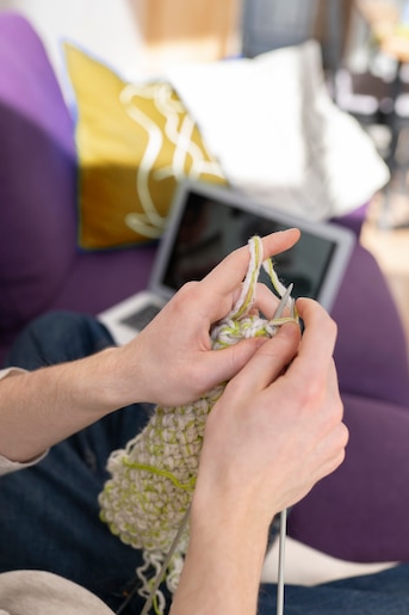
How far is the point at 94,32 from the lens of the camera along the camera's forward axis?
2753 millimetres

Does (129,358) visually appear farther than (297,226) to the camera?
No

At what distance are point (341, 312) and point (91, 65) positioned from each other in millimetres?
799

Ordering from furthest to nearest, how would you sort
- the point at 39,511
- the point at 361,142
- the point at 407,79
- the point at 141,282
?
the point at 407,79 → the point at 361,142 → the point at 141,282 → the point at 39,511

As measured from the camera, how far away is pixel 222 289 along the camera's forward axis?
543 mm

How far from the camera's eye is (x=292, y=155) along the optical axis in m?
1.69

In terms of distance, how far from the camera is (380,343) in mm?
1374

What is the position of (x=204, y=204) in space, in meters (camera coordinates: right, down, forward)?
(0.00, -0.21, 1.40)

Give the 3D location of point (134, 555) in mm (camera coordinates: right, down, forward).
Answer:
(-89, 313, 832)

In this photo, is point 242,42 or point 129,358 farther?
point 242,42

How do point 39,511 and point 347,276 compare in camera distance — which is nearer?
point 39,511

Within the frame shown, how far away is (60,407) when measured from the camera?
2.04 ft

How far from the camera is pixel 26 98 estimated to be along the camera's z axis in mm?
1382

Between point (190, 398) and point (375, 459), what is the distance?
0.57m

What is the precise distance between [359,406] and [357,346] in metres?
0.21

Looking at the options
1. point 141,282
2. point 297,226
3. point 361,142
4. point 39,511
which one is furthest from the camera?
point 361,142

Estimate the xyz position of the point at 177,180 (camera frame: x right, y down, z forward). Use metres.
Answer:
(-0.06, -0.29, 1.55)

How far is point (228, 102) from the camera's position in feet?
5.44

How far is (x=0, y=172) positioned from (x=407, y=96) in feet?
7.27

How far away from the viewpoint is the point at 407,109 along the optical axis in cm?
285

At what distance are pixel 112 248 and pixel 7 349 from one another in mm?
404

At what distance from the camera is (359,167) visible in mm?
1808

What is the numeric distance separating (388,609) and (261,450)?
423mm
